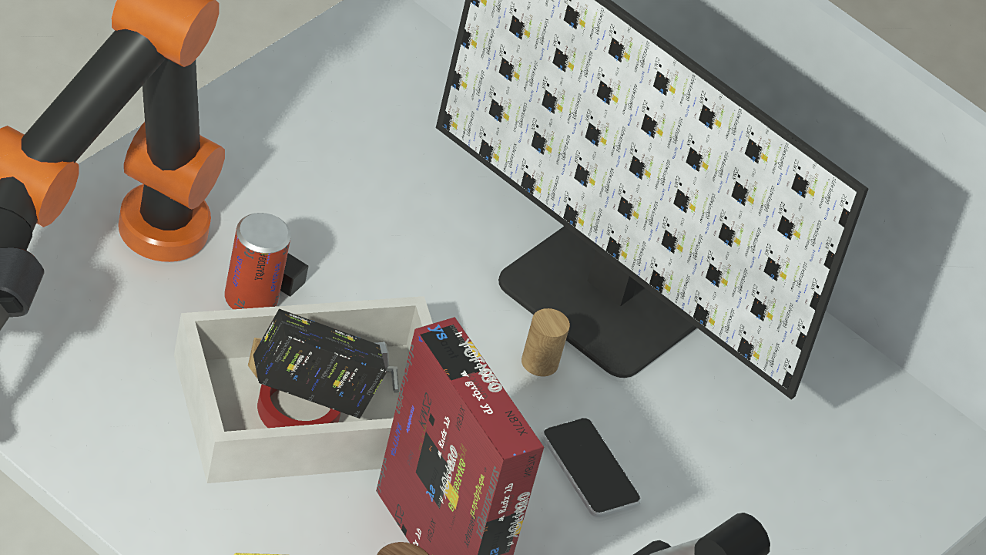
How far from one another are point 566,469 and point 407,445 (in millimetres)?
257

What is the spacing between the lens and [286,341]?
4.426 meters

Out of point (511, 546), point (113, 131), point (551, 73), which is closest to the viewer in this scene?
point (511, 546)

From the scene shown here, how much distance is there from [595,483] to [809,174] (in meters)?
0.464

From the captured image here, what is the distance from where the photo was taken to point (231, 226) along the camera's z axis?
4.756 metres

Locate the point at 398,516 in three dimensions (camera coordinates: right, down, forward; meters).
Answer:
(-0.110, 0.277, 4.466)

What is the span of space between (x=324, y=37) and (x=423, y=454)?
844 millimetres

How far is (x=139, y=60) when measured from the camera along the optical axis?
434.8cm

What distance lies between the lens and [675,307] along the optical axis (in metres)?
4.680

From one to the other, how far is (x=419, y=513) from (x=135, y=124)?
5.180ft

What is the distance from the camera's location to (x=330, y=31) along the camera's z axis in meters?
5.027

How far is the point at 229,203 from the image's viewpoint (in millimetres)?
4783

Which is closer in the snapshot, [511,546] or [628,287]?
[511,546]

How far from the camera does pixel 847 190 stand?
4.375 metres

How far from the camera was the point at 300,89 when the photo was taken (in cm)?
494.3

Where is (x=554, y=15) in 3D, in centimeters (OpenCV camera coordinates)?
(7.3, -31.2, 457.2)

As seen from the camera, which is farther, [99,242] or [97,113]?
[99,242]
